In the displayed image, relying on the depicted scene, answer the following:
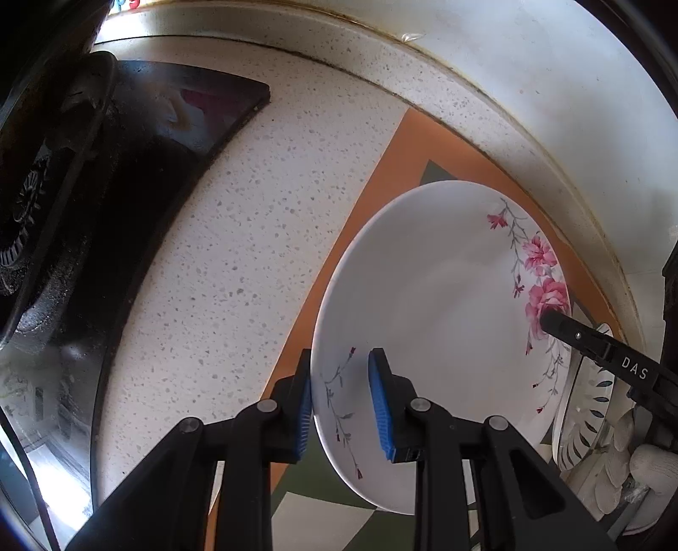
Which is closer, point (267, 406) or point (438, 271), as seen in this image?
point (267, 406)

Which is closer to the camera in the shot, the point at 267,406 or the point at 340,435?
the point at 267,406

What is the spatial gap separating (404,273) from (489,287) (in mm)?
71

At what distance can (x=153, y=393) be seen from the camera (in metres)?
0.116

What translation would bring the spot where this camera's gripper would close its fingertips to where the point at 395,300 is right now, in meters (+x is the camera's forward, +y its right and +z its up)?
(0.006, 0.030, 0.029)

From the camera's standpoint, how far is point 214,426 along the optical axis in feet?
0.217

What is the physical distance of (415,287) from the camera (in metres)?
0.142

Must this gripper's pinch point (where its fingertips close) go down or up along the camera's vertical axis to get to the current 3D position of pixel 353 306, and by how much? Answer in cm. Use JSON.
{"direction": "up", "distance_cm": 2.7}

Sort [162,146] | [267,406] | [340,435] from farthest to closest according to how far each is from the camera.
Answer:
[162,146]
[340,435]
[267,406]

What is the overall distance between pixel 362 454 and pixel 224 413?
0.080 metres

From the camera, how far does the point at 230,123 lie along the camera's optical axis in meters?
0.144

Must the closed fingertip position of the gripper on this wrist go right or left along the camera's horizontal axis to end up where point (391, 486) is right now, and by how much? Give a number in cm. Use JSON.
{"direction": "right", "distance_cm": 2.8}

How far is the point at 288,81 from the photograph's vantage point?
16.0cm

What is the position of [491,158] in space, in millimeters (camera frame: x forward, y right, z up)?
(197, 148, 127)

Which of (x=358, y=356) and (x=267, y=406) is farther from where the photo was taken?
(x=358, y=356)

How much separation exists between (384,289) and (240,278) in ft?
0.261

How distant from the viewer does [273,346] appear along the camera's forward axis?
138mm

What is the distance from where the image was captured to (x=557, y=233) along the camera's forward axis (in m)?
0.219

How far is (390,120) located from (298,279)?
0.152 metres

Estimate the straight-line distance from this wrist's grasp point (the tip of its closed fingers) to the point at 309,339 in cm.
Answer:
2.2

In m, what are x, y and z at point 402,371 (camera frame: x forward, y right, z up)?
(0.140, 0.036, -0.047)

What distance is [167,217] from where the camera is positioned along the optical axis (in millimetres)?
130

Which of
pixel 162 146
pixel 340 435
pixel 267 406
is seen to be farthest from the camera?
pixel 162 146

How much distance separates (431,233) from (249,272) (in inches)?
4.04

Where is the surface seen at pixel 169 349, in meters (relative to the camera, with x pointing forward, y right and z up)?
(0.123, -0.098, -0.035)

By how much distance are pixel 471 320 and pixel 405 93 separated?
19.9cm

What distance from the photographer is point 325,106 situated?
16.5 cm
